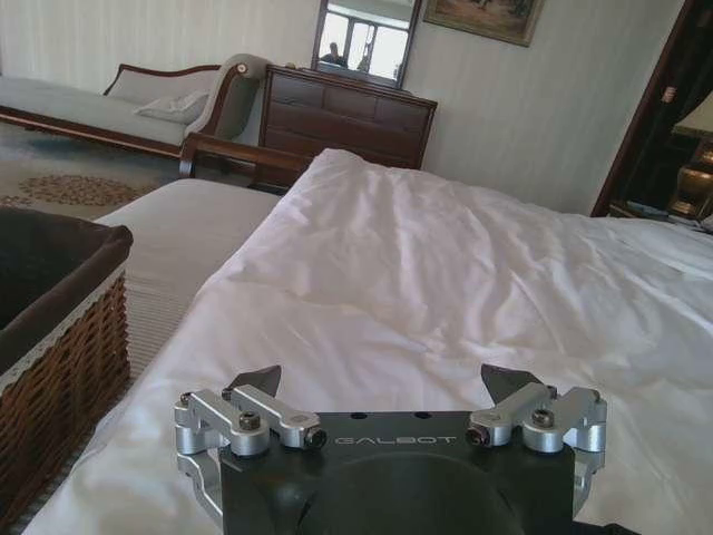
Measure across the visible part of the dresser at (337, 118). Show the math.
Real span ≈ 113.1 cm
Edge pixels: (264, 104), (428, 137)
Span in the image = sqrt((428 - 264)^2 + (137 - 104)^2) = 167 px
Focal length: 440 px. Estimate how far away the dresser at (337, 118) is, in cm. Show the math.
Depth = focal length * real span / span in the image = 440 * 113.1 / 167 = 298.0 cm
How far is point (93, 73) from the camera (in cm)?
329.6
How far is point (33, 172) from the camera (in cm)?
257.2
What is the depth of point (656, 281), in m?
1.01
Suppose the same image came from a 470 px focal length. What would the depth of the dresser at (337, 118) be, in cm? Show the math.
Depth = focal length * real span / span in the image = 470 * 113.1 / 167 = 318.3 cm
